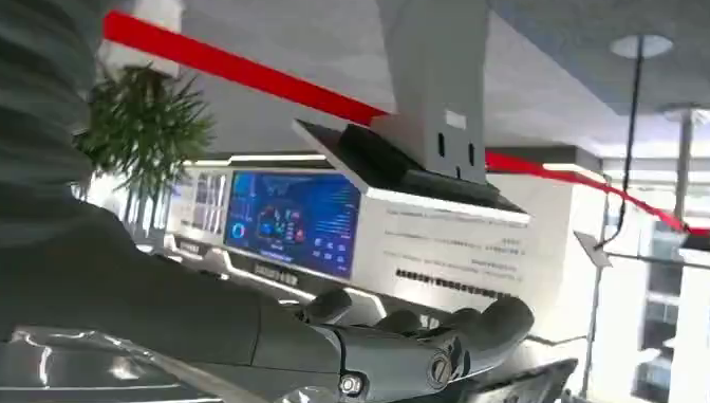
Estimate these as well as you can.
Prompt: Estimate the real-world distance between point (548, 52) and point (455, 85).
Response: 2.00 metres

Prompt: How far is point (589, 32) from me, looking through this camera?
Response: 2.29 metres

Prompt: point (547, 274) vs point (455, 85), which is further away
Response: point (547, 274)

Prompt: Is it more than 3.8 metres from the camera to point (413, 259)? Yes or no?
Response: yes

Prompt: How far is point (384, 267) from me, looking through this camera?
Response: 5.86 metres

